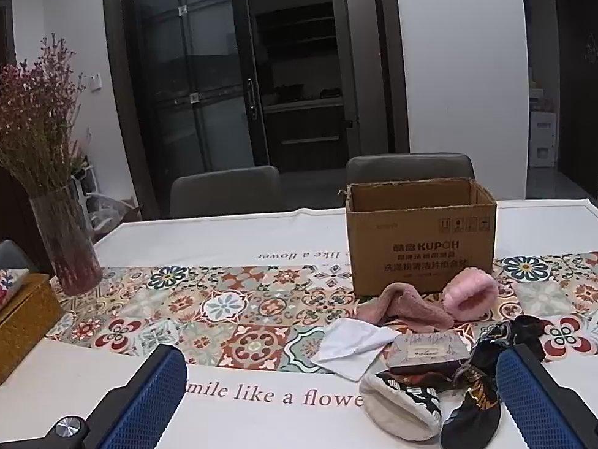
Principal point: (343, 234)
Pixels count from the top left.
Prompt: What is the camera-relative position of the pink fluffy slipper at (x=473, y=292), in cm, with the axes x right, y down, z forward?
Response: (18.8, 7.4, 51.2)

